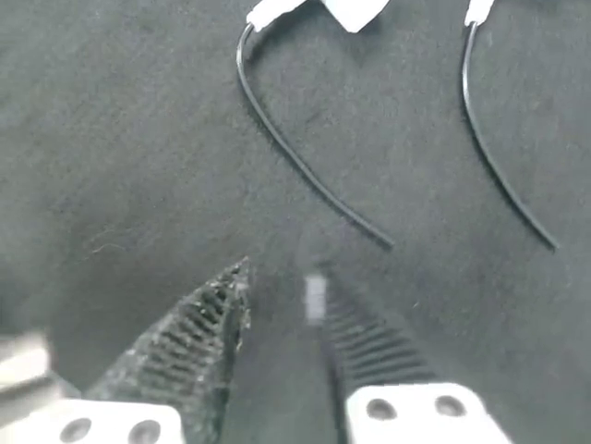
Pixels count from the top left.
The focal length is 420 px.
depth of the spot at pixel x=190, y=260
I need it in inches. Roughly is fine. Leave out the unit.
8
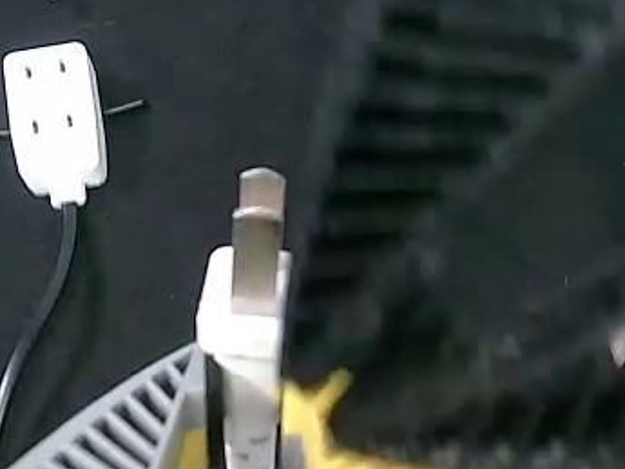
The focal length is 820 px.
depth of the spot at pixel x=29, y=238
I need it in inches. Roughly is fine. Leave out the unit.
11
